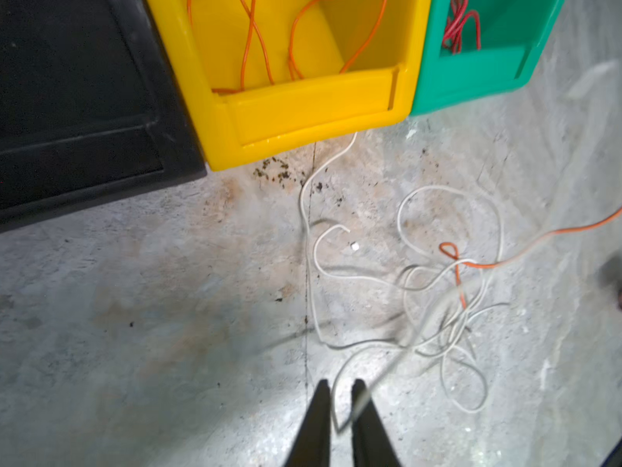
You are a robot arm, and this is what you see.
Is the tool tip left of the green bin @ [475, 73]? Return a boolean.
true
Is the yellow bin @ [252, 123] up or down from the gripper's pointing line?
up
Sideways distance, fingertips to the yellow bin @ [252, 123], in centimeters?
left: 3.7 centimeters
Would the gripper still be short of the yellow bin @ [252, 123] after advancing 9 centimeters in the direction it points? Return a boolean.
false
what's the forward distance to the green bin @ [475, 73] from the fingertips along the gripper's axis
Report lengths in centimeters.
approximately 13.9 centimeters
